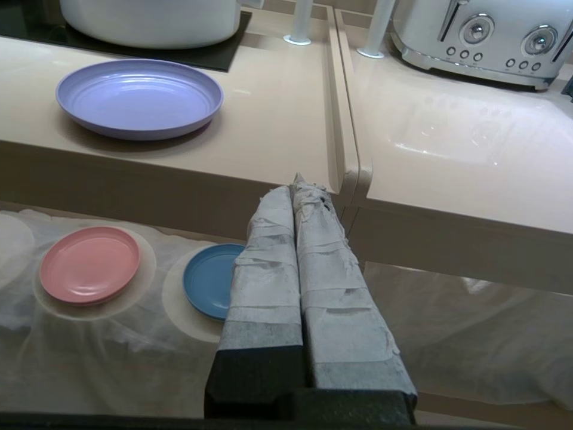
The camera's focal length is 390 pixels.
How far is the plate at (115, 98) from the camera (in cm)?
46.3
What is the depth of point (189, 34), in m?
0.617
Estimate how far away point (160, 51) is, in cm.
63.0
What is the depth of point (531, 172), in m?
0.498
